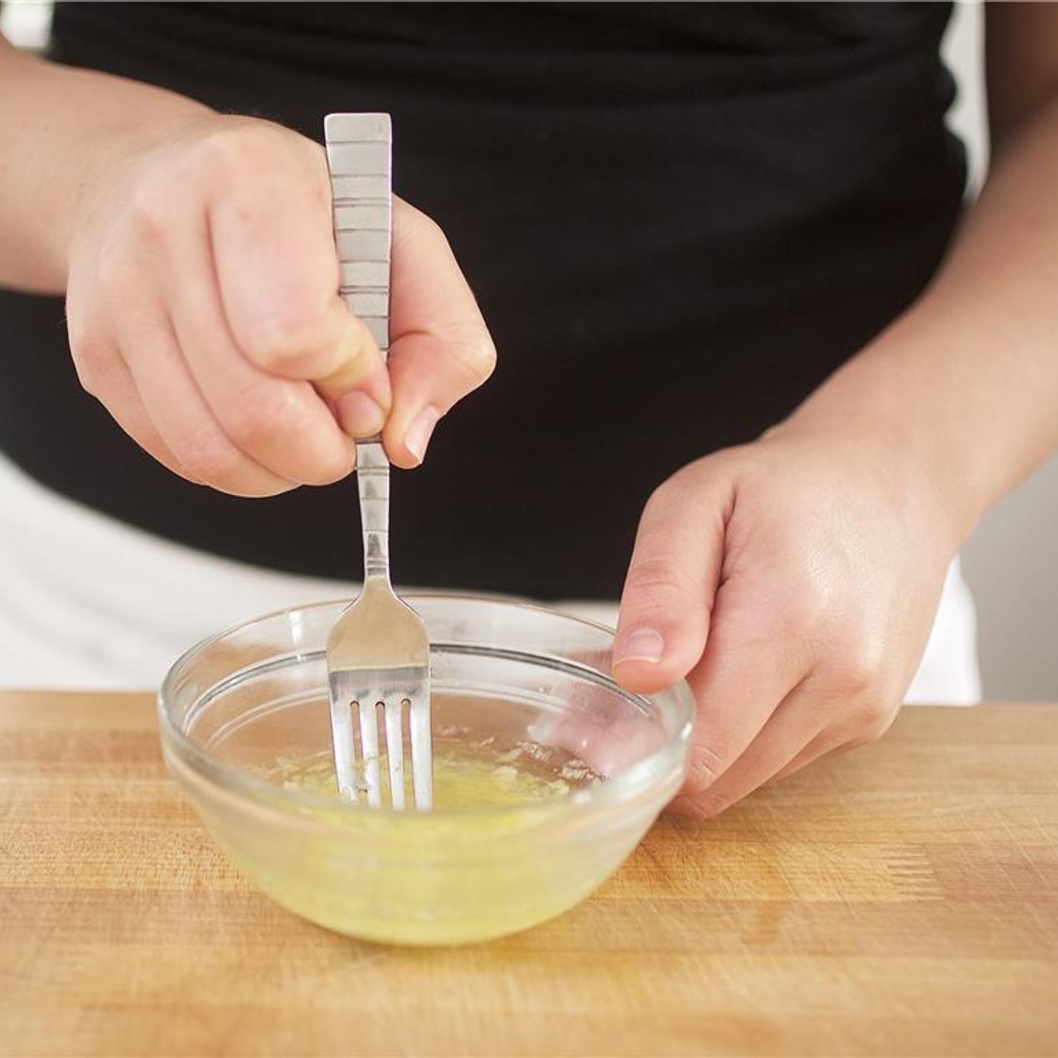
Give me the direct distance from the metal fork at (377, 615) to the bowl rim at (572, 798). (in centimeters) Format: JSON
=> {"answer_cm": 10.2}
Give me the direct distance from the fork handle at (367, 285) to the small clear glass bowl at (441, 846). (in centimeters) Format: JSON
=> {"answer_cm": 14.1}
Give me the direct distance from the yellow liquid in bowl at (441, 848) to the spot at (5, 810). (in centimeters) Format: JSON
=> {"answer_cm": 17.0}
